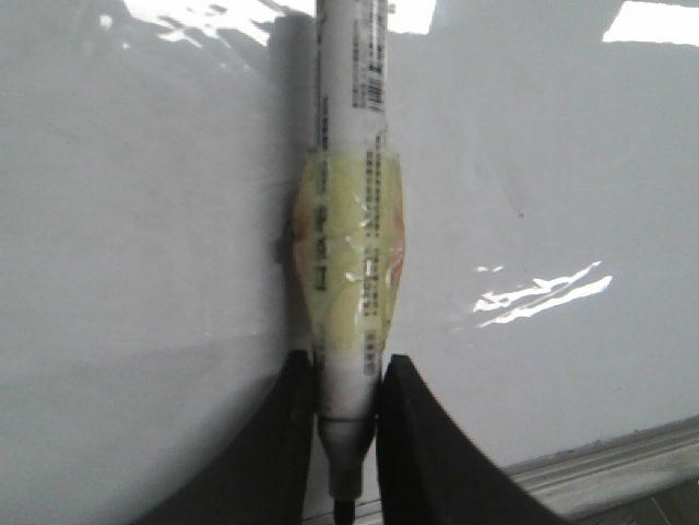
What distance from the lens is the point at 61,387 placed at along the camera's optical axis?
118 millimetres

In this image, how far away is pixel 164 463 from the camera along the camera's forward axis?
0.125 meters

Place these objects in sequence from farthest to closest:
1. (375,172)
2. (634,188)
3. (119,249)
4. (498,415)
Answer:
(634,188), (498,415), (119,249), (375,172)

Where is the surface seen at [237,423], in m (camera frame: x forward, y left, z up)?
(0.131, 0.027, -0.044)

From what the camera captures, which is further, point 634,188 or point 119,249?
point 634,188

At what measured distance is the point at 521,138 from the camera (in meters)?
0.164

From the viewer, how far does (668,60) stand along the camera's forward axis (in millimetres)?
187

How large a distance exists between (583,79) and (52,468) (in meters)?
0.180

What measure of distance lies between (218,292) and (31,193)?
0.045 metres

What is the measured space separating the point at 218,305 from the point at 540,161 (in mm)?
105

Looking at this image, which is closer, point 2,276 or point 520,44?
point 2,276

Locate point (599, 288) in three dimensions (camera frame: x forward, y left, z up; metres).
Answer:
(0.174, -0.080, -0.015)

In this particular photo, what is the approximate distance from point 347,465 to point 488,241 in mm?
82

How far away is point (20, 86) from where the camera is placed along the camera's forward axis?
115mm

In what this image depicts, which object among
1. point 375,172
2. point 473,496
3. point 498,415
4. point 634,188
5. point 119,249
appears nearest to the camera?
point 473,496

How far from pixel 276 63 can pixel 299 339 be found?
0.227ft

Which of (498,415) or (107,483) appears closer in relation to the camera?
(107,483)

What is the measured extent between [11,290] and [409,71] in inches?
4.35

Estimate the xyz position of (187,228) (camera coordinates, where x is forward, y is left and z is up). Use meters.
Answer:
(0.127, 0.038, 0.003)

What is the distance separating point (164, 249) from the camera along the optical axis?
0.125 m

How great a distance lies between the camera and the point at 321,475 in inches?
5.30

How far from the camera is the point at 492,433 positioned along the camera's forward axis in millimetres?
158

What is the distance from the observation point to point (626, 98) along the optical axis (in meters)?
0.179
